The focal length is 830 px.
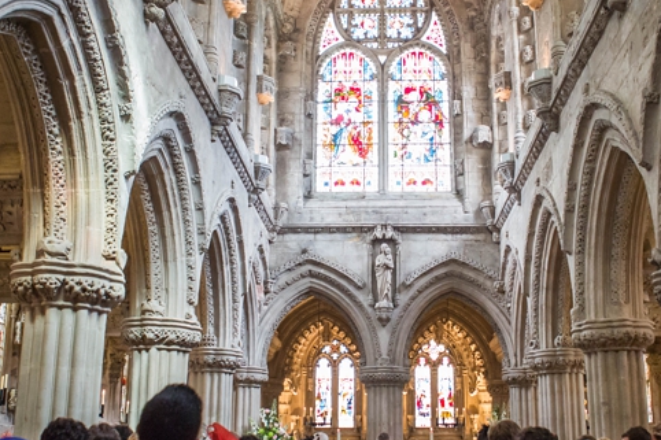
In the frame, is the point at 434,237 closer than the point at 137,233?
No

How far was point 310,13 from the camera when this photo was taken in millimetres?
22866

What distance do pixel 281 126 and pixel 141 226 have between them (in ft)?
35.3

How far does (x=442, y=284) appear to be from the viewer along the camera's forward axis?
19.9 meters

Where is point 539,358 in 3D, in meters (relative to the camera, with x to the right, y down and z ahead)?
(3.92, 2.59, 15.35)

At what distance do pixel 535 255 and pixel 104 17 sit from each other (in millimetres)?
9453

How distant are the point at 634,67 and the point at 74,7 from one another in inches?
237

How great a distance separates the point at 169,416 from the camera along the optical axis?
2.35m

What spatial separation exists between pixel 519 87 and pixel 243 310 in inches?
297

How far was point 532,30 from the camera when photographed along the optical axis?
53.8 feet

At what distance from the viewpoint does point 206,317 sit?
15340 millimetres

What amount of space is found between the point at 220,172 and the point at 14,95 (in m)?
5.96

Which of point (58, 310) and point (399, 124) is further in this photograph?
point (399, 124)

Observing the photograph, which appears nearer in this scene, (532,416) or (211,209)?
(211,209)

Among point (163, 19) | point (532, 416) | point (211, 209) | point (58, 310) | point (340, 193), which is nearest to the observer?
point (58, 310)

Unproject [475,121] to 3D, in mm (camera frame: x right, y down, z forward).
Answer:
(3766, -2563, 21499)

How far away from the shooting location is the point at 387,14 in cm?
2318

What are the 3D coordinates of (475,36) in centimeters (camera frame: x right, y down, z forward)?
(390, -494, 2231)

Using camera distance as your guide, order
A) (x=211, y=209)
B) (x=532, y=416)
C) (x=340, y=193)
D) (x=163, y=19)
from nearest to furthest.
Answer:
(x=163, y=19)
(x=211, y=209)
(x=532, y=416)
(x=340, y=193)

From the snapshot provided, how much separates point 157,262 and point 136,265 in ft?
0.94

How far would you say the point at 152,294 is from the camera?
37.0 ft

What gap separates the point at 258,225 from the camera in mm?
18400

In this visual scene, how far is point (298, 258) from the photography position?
2021cm
